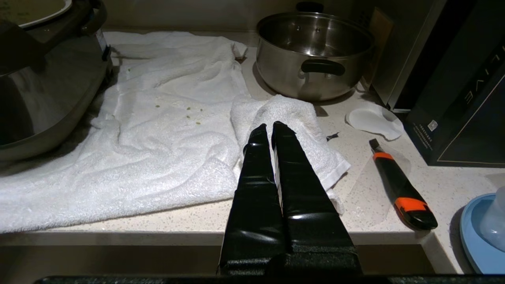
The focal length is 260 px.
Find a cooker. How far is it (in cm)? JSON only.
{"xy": [47, 86], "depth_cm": 34.4}
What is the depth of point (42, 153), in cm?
38.0
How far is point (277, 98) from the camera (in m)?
0.415
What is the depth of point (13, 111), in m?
0.313
